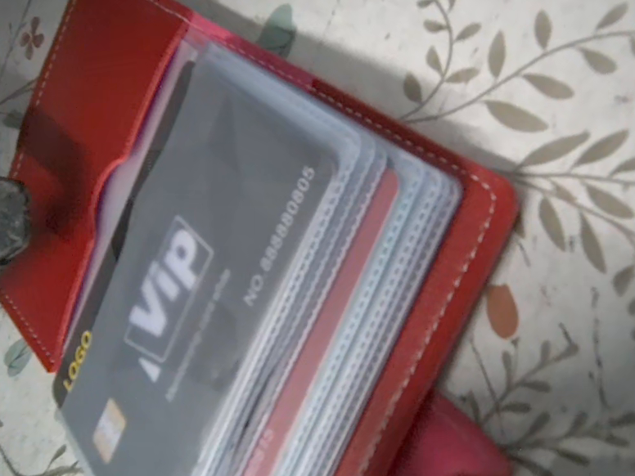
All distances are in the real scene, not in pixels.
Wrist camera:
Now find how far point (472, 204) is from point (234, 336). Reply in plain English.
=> I get 4.9 centimeters.
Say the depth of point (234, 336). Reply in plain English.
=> Estimated at 10.7 centimeters.
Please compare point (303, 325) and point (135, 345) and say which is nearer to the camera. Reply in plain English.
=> Point (303, 325), I think.
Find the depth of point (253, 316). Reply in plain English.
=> Around 10.4 centimeters.
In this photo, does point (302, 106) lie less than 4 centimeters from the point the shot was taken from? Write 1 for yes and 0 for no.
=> 0
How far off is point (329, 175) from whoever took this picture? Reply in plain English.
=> The camera is 9.5 centimeters from point (329, 175).
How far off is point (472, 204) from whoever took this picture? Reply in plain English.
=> About 9.3 centimeters.
